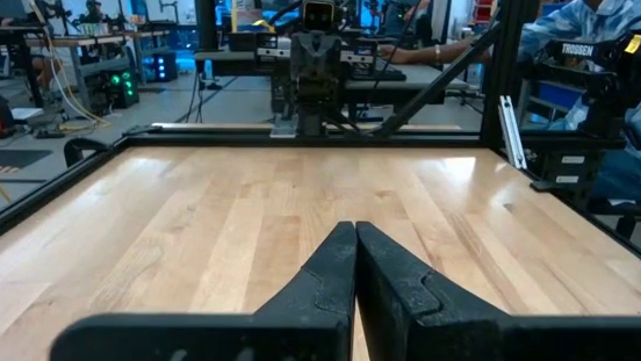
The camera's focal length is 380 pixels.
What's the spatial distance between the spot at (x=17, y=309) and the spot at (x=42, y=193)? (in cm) About 24.3 cm.
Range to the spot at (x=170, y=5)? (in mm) About 4856 mm.
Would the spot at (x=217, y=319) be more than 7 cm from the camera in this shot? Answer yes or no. No.
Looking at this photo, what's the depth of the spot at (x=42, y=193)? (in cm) About 52.2 cm.
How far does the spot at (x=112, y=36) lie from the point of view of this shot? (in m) About 4.282 m.
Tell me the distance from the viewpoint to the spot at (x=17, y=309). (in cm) About 33.4 cm.
